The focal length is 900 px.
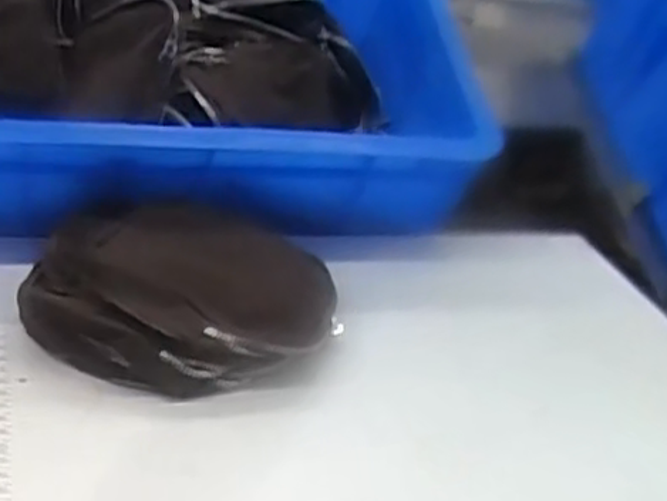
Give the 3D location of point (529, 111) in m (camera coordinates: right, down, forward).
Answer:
(0.222, -0.156, 1.040)

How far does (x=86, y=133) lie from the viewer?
53.8 centimetres

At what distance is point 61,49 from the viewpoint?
0.660m

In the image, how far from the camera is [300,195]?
2.082ft

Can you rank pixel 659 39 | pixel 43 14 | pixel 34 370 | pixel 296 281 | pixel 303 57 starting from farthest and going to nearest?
pixel 659 39 > pixel 303 57 > pixel 43 14 > pixel 296 281 > pixel 34 370

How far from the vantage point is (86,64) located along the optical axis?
0.648m

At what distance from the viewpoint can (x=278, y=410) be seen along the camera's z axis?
1.530ft

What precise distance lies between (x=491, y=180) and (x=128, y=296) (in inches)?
26.22

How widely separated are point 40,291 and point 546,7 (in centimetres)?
88.5

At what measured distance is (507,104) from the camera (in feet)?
3.426

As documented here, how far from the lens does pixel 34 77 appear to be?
64.0 cm

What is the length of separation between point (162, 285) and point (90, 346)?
0.049 m

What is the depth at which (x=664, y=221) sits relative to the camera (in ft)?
2.961

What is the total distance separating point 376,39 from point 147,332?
0.426 m

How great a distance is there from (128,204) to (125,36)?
0.145 metres

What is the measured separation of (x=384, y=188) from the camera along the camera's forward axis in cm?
65.4

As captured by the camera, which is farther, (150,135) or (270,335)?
(150,135)

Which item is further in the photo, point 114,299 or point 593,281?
point 593,281

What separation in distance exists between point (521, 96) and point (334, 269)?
517 mm

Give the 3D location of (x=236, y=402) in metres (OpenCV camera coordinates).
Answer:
(-0.050, 0.079, 0.461)

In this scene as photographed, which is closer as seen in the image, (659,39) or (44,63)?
(44,63)

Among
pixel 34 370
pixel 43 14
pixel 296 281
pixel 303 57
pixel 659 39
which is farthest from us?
pixel 659 39

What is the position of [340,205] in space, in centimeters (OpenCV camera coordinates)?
(0.5, -3.2, 65.3)
